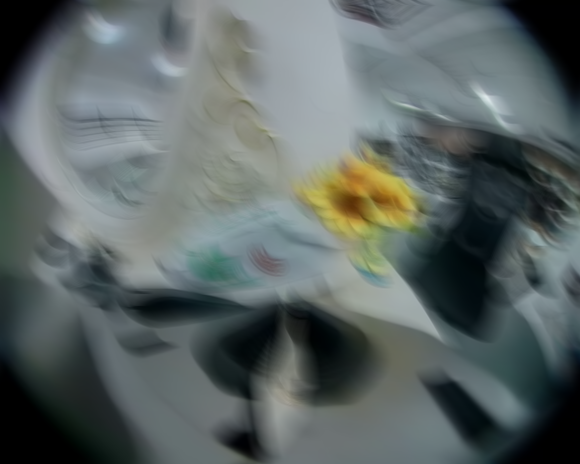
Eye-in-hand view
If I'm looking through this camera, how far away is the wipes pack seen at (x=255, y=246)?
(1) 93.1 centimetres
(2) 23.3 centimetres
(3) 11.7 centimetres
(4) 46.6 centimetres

3

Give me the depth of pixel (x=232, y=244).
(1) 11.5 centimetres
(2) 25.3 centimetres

1

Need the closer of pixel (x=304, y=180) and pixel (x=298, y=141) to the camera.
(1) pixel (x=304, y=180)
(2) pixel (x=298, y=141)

2

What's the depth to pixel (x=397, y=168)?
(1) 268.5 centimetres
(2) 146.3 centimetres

1

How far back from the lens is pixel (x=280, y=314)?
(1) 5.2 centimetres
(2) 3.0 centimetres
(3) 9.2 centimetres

3

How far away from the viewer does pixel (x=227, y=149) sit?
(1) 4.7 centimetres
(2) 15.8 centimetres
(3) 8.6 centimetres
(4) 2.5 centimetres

2

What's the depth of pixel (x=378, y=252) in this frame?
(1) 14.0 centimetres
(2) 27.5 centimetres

1

